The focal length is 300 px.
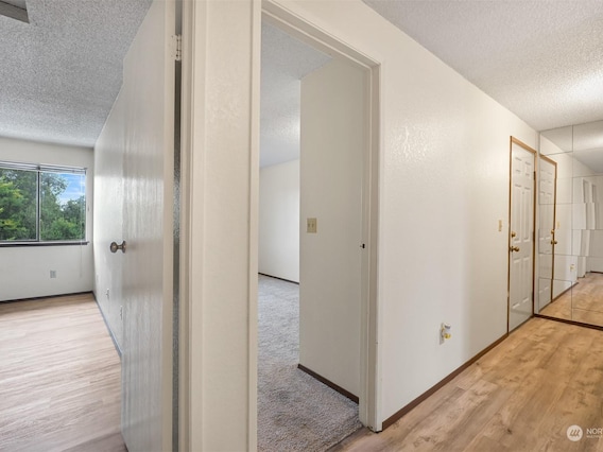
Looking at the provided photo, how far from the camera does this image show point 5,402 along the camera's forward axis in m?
2.05

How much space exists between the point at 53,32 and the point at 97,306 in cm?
365

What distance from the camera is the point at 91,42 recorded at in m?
1.94

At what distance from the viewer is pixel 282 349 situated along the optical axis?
2.78 meters

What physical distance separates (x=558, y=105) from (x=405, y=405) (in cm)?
314

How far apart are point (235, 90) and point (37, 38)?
1.74 meters

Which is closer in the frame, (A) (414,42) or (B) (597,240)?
(A) (414,42)

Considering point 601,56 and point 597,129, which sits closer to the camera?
point 601,56

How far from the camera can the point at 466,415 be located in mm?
1839

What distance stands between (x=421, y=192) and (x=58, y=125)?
167 inches

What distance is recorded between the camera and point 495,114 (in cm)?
280

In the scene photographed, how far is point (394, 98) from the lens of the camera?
1.77 metres

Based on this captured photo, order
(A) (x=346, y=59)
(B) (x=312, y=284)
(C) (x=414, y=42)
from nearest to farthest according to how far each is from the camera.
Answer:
(A) (x=346, y=59), (C) (x=414, y=42), (B) (x=312, y=284)

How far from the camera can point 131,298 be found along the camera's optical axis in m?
1.49

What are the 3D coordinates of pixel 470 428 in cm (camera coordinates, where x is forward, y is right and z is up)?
(173, 98, -118)

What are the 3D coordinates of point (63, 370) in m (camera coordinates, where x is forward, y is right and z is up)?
(2.48, -1.95, -1.19)

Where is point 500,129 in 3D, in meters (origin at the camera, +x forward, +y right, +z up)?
(2.88, 1.93, 0.93)

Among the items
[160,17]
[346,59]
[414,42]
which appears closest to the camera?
[160,17]

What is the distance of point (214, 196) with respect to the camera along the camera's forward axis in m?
1.05

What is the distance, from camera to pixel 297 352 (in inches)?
107

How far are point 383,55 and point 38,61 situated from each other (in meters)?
2.38

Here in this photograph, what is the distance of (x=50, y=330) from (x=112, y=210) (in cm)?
208

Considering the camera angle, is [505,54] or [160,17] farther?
[505,54]
